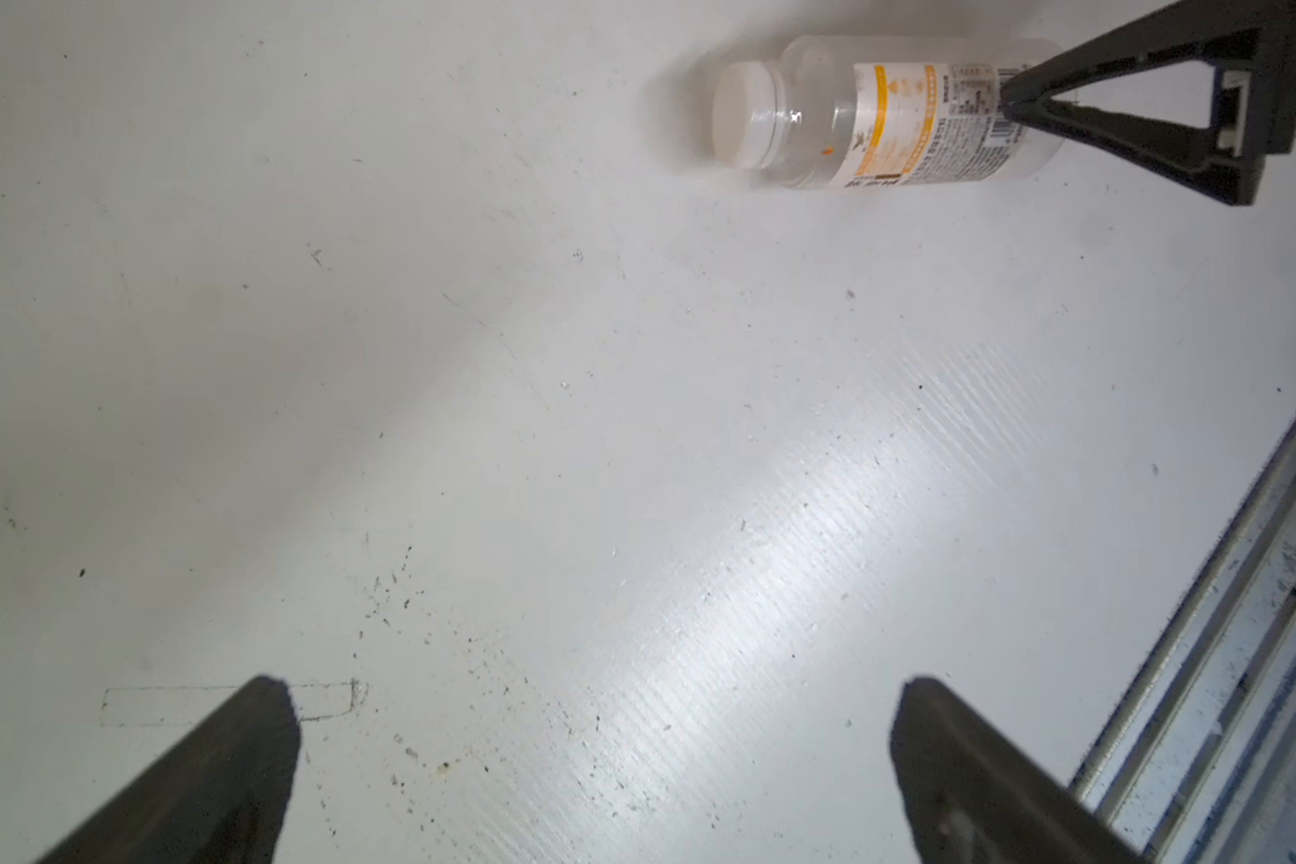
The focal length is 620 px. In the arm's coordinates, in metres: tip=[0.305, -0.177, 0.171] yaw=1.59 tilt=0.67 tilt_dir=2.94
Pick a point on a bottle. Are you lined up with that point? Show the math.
Bottle: pixel (865, 109)
Going straight down, the gripper lands at: (523, 576)
Gap right in the image ≈ 0.124 m
Gap up in the image ≈ 0.167 m
Image right, in the arm's axes = (cos(yaw), sin(yaw)) = (cos(1.59), sin(1.59)) = (-0.019, 1.000)
Image up, in the arm's axes = (-sin(yaw), cos(yaw)) = (-1.000, -0.019)
Move = gap right * image right + gap up * image up = 0.124 * (-0.019, 1.000) + 0.167 * (-1.000, -0.019) = (-0.169, 0.121) m
New position = tip + move = (0.305, -0.177) + (-0.169, 0.121) = (0.136, -0.056) m
Distance to move = sqrt((-0.169)^2 + 0.121^2) = 0.208 m
Lined up (within 0.02 m)? 0.208 >= 0.02, so no
